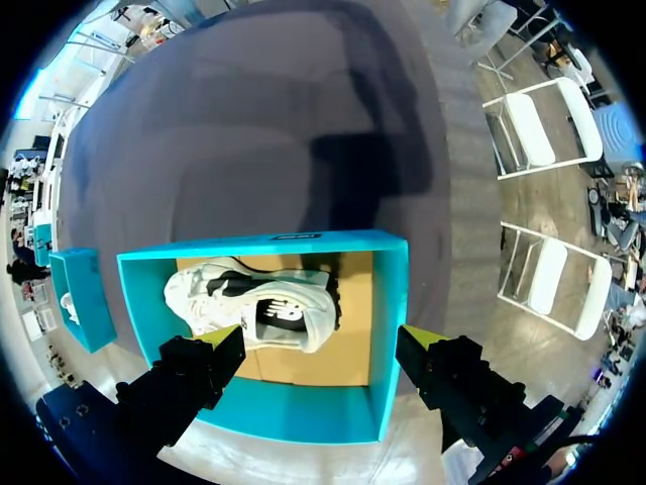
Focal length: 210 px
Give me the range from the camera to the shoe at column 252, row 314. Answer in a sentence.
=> The shoe at column 252, row 314 sits 9.0 inches from the camera.
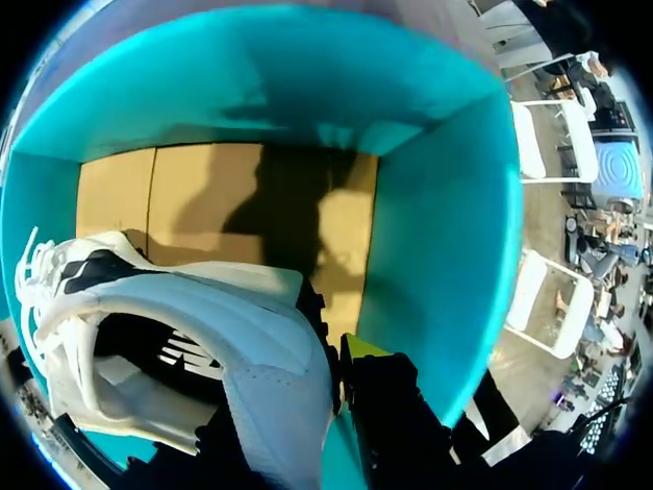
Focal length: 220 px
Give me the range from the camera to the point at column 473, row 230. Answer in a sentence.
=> The point at column 473, row 230 sits 2.9 inches from the camera.
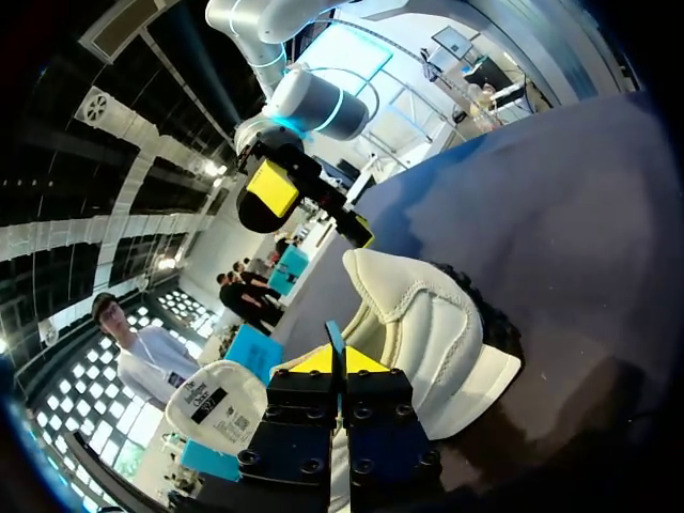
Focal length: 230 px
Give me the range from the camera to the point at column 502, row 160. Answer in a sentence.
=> The point at column 502, row 160 sits 8.4 inches from the camera.
